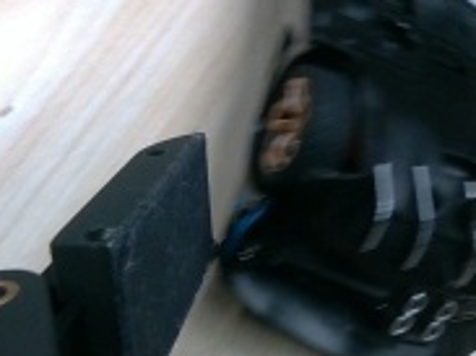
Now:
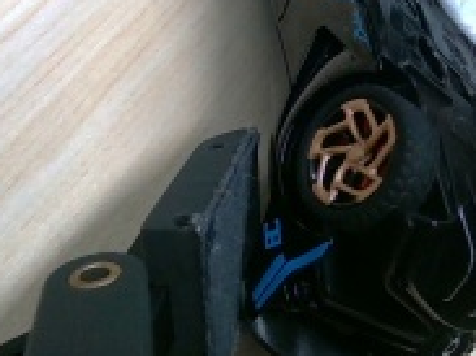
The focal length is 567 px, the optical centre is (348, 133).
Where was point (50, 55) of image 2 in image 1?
[161, 89]
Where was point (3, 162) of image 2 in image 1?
hidden
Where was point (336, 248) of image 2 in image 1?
moved
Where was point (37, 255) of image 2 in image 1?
hidden
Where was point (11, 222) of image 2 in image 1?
hidden
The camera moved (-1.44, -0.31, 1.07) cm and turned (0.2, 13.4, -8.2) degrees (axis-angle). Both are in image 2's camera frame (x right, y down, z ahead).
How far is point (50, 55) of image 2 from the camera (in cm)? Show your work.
Same point in image 1: (161, 89)
Lens distortion: small
Corrected for the turn = (161, 89) rotated by (-0.2, -13.4, 8.2) degrees = (9, 47)
Parallax in x = 9 - 50 = -41 px
Pixels from centre = 9 - 348 = -339 px
Depth = (focal length · move right - pixels from centre · move ahead) / parallax = (567 · (-1.44) - (-339) · 1.07) / (-41) = (-816.48 - (-362.73)) / (-41) = -453.75 / (-41) = 11.1 cm
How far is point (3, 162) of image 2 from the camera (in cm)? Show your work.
Same point in image 1: hidden, so can't triangulate
Estimated depth ≈ 9.6 cm
